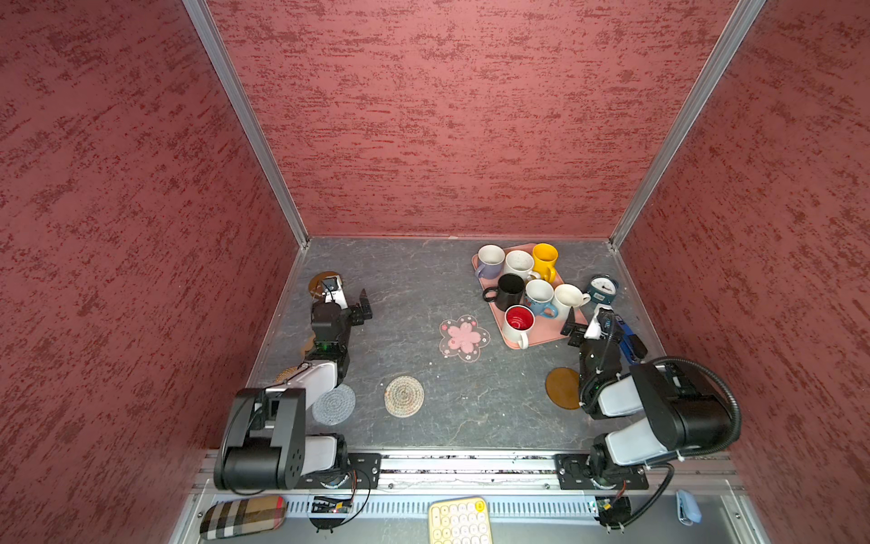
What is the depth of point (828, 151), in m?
0.577
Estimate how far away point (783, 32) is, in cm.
65.9
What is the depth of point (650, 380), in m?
0.502
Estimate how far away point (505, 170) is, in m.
1.032
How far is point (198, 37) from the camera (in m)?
0.746
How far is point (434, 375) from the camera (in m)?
0.911
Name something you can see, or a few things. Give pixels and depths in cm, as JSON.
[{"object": "plaid glasses case", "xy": [232, 516], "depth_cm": 68.0}]
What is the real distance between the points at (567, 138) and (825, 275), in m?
0.626
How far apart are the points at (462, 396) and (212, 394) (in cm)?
62.2
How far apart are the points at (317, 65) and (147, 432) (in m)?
0.875
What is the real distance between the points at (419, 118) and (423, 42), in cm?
18.2
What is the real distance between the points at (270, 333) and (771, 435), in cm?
129.2
